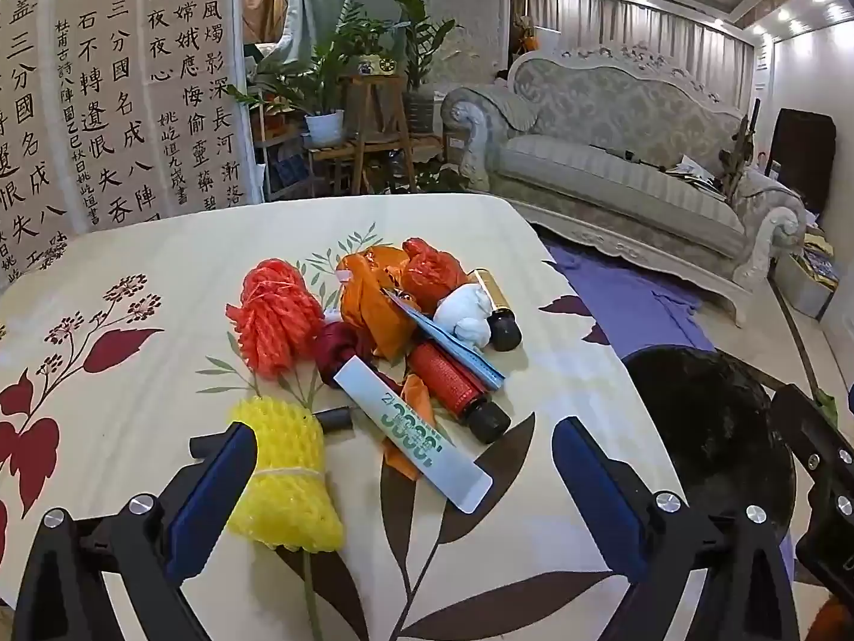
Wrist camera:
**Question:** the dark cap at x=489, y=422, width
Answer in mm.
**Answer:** ~20mm

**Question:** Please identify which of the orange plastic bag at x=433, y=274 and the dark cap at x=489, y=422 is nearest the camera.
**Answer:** the dark cap

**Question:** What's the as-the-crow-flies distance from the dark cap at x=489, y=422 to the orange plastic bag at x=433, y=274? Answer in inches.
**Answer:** ~4.3in

